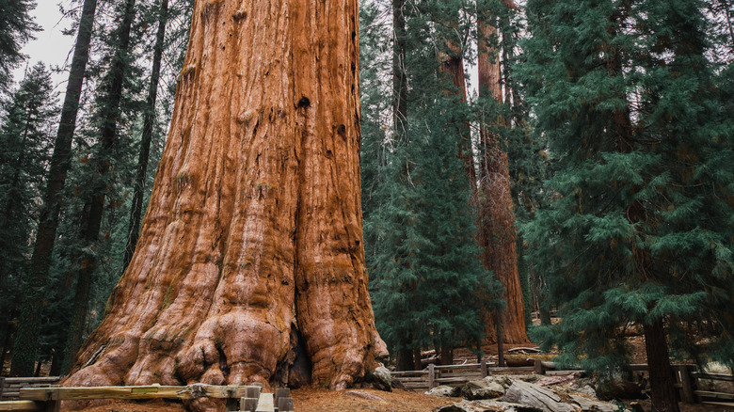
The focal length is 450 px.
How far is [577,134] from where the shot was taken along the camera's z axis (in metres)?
10.1

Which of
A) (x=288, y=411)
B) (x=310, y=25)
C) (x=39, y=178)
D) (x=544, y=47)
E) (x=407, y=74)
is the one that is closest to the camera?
(x=288, y=411)

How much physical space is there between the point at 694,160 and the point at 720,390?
5.27 m

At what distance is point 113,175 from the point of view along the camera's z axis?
14.3 metres

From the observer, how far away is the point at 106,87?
15250mm

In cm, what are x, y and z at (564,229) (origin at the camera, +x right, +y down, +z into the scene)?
(419, 51, 959)

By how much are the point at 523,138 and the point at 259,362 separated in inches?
667

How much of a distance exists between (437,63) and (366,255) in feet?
26.4

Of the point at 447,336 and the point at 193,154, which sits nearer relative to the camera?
the point at 193,154

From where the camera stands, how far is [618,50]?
9.50m

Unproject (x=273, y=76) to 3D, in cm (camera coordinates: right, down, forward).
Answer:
(-130, -180, 628)

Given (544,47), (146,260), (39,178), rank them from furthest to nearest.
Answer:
(39,178) → (544,47) → (146,260)

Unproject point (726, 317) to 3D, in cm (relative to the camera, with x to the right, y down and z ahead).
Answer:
(627, 195, 788)

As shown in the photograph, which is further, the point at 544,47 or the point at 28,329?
the point at 28,329

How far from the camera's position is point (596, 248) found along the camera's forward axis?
930cm

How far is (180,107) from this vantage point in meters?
6.54

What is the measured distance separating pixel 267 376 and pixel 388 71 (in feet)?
43.2

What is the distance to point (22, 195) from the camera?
19.6 m

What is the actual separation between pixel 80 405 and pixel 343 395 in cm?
262

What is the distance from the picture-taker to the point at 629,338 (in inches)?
650

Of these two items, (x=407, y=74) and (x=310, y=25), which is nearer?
(x=310, y=25)

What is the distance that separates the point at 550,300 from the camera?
1028 centimetres

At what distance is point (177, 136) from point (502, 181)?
1285cm
